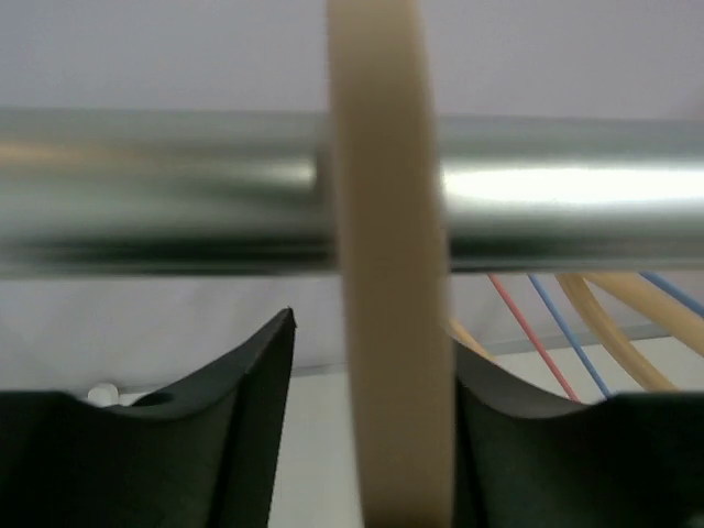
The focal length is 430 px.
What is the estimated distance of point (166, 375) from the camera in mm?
542

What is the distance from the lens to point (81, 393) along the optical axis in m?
0.546

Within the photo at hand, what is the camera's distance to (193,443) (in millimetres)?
58

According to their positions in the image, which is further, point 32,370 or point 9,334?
point 32,370

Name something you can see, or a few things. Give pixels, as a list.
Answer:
- rail (166, 202)

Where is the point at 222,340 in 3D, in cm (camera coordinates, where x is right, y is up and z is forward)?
(-15.5, -8.5, 49.9)

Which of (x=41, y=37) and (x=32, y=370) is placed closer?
(x=41, y=37)

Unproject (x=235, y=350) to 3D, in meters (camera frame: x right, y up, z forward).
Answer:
(-0.029, -0.020, 0.104)

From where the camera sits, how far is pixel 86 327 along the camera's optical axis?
0.441 m

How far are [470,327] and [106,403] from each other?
467mm

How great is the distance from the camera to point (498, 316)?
0.560 metres

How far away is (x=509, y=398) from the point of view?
7.6 centimetres

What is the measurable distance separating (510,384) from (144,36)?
26.0 centimetres

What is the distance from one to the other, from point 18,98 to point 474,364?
0.988ft

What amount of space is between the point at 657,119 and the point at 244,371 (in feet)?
1.285

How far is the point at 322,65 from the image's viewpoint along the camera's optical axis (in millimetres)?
262

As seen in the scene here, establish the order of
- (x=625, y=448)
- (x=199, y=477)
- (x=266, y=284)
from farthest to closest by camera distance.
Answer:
1. (x=266, y=284)
2. (x=199, y=477)
3. (x=625, y=448)

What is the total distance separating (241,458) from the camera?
8.2 centimetres
